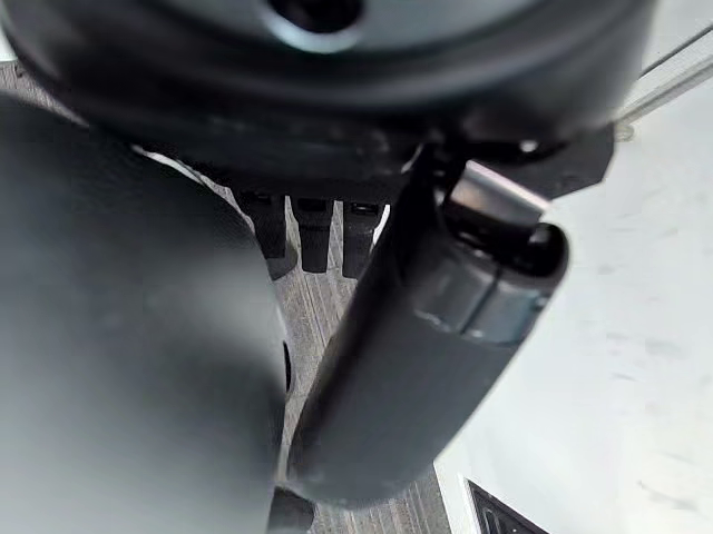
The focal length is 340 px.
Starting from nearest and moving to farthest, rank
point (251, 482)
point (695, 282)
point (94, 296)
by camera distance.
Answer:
point (94, 296), point (251, 482), point (695, 282)

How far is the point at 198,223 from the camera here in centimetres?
7.7

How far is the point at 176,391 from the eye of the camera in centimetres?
6.5

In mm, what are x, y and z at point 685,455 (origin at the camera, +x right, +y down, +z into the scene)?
(244, 136, 259)

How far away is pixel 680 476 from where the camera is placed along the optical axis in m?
0.267

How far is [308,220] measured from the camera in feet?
0.388

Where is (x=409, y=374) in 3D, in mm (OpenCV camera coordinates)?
(7, 17, 61)

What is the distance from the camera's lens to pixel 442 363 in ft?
0.191

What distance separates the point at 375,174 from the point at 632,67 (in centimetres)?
4.1

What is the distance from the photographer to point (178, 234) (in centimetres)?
7.2

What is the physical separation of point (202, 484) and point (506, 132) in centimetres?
8.4

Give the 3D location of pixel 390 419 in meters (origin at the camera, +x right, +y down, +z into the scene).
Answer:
(0.004, 0.028, 0.068)

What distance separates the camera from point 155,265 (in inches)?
2.61

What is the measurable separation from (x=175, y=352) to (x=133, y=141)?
0.129 feet

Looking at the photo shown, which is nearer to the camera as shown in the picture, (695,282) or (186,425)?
(186,425)

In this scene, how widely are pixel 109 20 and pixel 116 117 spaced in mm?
16

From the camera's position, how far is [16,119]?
2.18 inches

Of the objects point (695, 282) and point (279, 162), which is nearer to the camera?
point (279, 162)

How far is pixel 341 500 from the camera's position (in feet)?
0.277

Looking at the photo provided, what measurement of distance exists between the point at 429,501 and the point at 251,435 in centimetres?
72.0

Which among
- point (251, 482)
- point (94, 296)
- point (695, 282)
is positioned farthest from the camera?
point (695, 282)

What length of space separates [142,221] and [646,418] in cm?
37.8

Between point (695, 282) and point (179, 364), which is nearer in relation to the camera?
point (179, 364)
